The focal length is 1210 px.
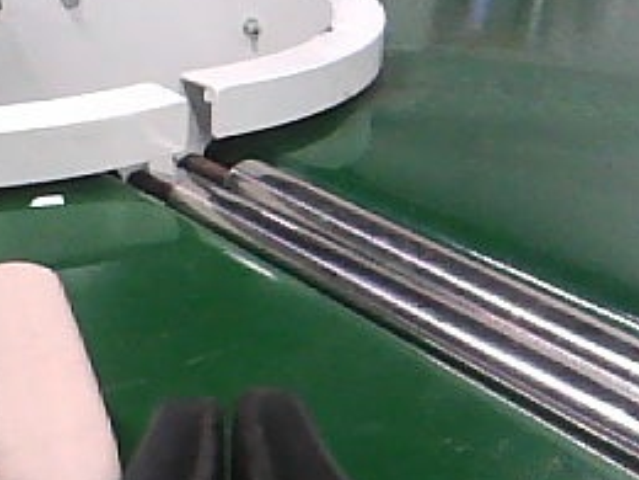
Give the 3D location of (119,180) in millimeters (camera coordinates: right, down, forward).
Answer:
(-111, -33, 668)

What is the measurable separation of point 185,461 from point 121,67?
1.06 metres

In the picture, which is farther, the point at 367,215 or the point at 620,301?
the point at 367,215

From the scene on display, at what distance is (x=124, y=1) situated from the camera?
1.13 m

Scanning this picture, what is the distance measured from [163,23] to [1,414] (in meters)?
0.81

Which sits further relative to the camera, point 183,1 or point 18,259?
point 183,1

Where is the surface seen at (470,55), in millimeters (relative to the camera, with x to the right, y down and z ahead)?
(121, -148, 978)

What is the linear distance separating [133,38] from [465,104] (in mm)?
401

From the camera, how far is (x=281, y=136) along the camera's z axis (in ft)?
2.52

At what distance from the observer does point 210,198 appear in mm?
653

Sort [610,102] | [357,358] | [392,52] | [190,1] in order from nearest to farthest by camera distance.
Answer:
[357,358]
[610,102]
[392,52]
[190,1]

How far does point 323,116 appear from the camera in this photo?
807 mm

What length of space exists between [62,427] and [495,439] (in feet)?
0.60

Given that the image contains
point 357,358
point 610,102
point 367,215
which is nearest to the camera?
point 357,358

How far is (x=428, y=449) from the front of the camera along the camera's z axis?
17.83 inches

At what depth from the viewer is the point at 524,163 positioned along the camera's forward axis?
75.1 cm

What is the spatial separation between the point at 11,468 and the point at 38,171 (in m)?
0.33

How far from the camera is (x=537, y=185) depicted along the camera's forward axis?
2.356 feet

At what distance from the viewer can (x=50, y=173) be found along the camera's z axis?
64.2 centimetres

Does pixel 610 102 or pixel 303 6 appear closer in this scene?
pixel 610 102

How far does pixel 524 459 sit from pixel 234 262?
188 millimetres

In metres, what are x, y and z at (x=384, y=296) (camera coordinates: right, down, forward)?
(0.030, 0.026, 0.566)

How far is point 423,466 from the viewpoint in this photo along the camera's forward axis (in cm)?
44.3
